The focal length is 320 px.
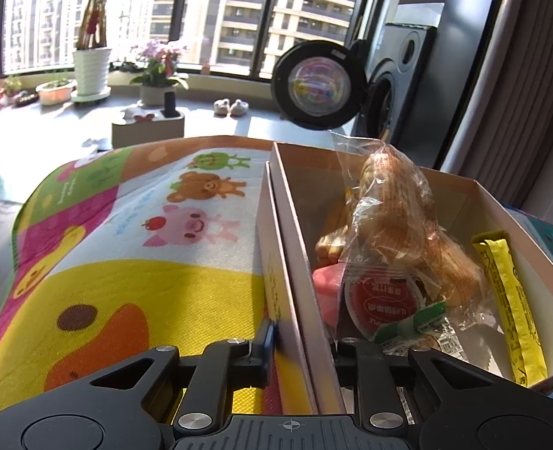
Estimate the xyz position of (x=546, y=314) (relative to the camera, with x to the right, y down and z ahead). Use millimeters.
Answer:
(197, 62, 169)

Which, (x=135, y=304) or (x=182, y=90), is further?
(x=182, y=90)

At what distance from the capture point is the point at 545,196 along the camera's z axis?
2.195 ft

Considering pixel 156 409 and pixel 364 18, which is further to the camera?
pixel 364 18

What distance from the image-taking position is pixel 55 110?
74.29 inches

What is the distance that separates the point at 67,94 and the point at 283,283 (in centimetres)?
273.2

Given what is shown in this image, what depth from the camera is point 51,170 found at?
4.154 feet

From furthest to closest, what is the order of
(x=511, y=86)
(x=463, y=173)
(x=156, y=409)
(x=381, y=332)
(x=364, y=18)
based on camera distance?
(x=364, y=18), (x=463, y=173), (x=511, y=86), (x=381, y=332), (x=156, y=409)

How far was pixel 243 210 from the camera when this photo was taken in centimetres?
26.5

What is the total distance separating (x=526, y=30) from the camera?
51.4 cm

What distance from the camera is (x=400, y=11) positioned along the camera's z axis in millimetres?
1317

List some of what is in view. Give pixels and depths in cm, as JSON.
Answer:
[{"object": "red-lidded cup", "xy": [381, 304], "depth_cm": 16.5}, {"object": "long yellow stick sachet", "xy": [511, 304], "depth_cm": 18.1}, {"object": "bagged bread", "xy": [393, 204], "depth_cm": 17.3}]

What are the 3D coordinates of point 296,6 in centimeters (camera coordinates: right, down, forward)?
(12.5, -165.7, 205.0)

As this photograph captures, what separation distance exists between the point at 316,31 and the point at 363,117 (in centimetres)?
110.8

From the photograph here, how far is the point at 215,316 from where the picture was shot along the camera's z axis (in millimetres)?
176

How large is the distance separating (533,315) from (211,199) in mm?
279

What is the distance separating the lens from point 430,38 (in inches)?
36.29

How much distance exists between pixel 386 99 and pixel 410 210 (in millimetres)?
1365
